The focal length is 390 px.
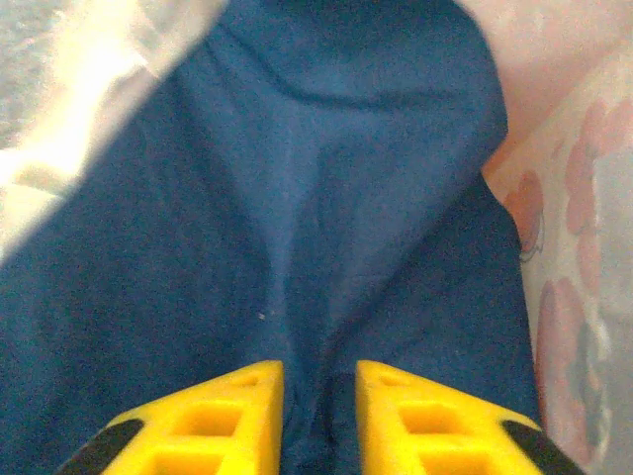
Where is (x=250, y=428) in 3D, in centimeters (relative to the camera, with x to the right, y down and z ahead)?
(-1.1, 3.1, 6.2)

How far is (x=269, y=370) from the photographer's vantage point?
0.08 meters

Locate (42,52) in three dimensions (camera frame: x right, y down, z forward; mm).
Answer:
(-283, -184, 389)

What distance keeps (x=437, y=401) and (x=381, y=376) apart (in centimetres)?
1.4

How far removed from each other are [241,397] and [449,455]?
3.7cm

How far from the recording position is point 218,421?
72 millimetres

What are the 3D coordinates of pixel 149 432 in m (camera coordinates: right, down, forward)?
(-0.027, 0.031, 0.060)

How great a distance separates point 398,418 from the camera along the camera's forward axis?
65 mm

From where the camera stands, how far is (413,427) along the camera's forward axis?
0.235 ft

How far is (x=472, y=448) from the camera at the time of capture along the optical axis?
0.06 meters

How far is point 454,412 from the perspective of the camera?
0.07 meters

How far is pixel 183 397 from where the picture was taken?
7.1cm

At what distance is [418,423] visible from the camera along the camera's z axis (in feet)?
0.23

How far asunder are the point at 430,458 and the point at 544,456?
0.02 m

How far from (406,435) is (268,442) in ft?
0.08

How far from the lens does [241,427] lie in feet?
0.20

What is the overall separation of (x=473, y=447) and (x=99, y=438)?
0.187 feet
